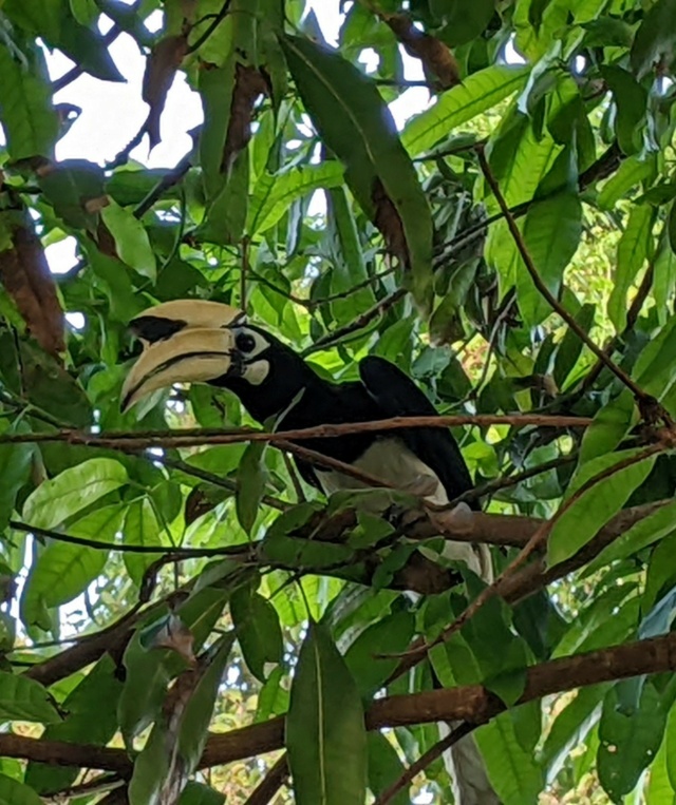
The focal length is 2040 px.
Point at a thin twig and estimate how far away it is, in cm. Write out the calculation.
Pixel: (522, 558)
Opposite edges: (397, 674), (659, 442)
Span in pixels = sqrt((659 - 397)^2 + (674 - 442)^2) = 350 px
True span: about 33.0 cm
Depth = focal length * true span / span in pixels = 2040 * 33.0 / 350 = 192.3 cm
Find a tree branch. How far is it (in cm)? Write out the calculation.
Pixel: (544, 287)
Opposite edges: (476, 150), (641, 401)
Span in pixels = sqrt((641 - 476)^2 + (401 - 150)^2) = 300 px
True span: about 27.9 cm
Depth = focal length * true span / span in pixels = 2040 * 27.9 / 300 = 189.7 cm
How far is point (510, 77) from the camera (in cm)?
234.9
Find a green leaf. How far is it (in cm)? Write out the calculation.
Pixel: (364, 149)
Opposite edges: (297, 37), (428, 305)
Span in pixels = sqrt((428 - 297)^2 + (305 - 37)^2) = 298 px
True span: about 27.9 cm
Depth = focal length * true span / span in pixels = 2040 * 27.9 / 298 = 191.0 cm
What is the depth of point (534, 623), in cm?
247.2
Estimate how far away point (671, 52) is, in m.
2.013
